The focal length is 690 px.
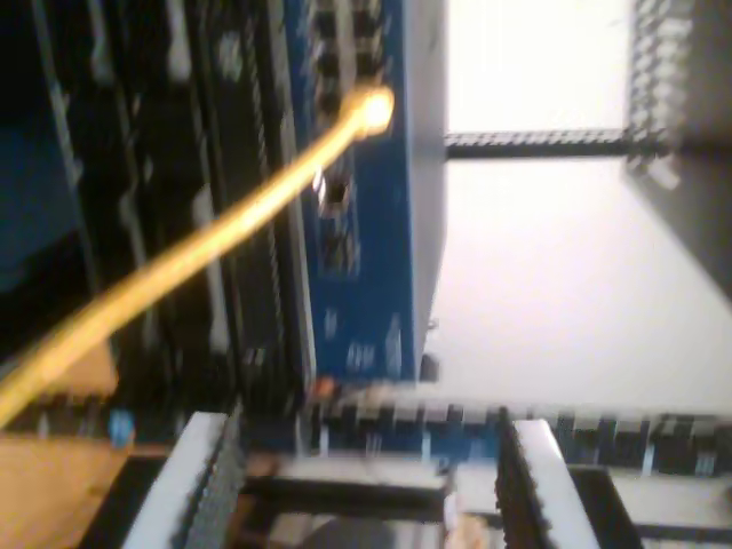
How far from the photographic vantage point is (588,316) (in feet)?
7.397

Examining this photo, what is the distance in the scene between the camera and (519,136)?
34.29 inches

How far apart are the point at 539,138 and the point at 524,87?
1177mm

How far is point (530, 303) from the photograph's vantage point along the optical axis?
222.3cm

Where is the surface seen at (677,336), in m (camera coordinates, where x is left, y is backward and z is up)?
(-0.996, -2.304, -0.213)

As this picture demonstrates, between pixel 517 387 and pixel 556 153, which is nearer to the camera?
pixel 556 153

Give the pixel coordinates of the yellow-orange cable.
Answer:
[193,259]

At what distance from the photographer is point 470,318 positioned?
224.4 centimetres

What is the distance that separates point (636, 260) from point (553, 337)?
35.8 cm

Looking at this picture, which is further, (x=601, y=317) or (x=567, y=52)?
(x=601, y=317)

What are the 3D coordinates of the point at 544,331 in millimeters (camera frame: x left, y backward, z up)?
(-555, -2269, -192)

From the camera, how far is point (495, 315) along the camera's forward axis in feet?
7.343

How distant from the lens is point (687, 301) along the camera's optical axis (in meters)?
2.247

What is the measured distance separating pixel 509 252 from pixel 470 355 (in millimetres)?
383

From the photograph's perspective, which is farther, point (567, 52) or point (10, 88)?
point (567, 52)

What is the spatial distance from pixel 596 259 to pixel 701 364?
0.573m

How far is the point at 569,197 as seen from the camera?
6.795 feet

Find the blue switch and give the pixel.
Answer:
(366,230)

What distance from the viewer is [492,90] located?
1975 mm
